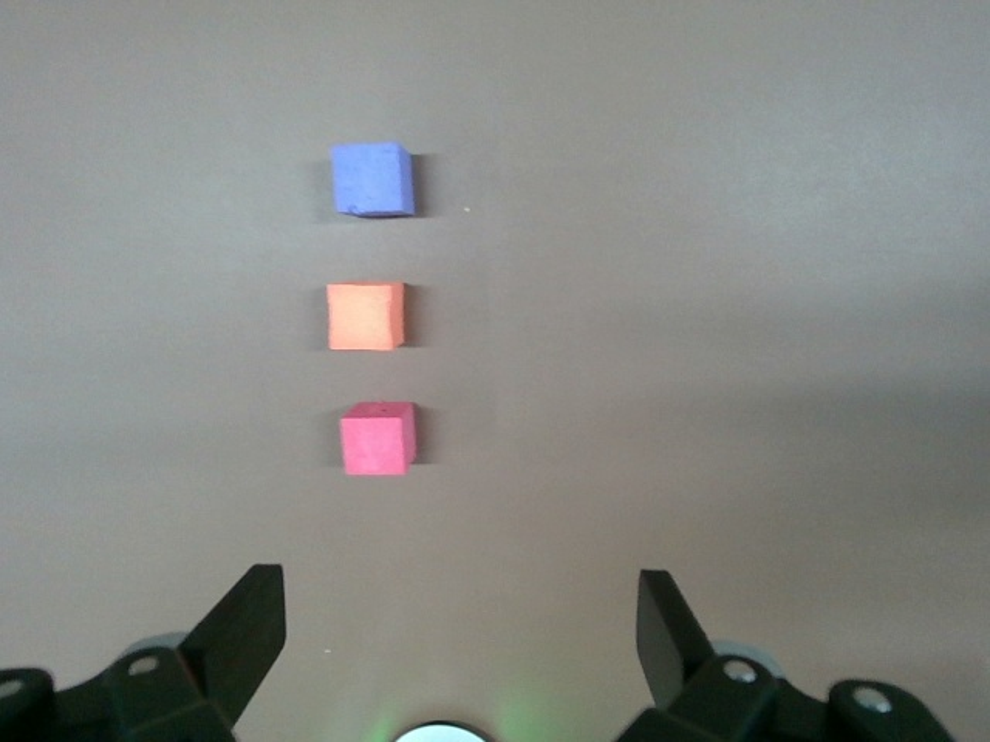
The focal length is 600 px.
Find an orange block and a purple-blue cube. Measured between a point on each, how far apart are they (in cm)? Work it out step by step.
Orange block: at (365, 319), depth ~ 55.7 cm
Purple-blue cube: at (373, 178), depth ~ 53.3 cm
Offset across the image ~ 12.4 cm
Depth offset = 55.7 - 53.3 = 2.4 cm
Distance = sqrt(offset across the image**2 + depth offset**2) = sqrt(12.4**2 + 2.4**2) = 12.6 cm
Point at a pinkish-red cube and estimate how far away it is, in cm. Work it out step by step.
Pixel: (379, 439)
Opposite edges: (378, 402), (378, 475)
Apparent span = 475 - 402 = 73 px
True span ~ 7.4 cm
Depth = focal length * true span / apparent span = 600 * 7.4 / 73 = 60.8 cm
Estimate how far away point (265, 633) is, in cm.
14.1
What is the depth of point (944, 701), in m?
0.68
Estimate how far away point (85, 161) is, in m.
0.60
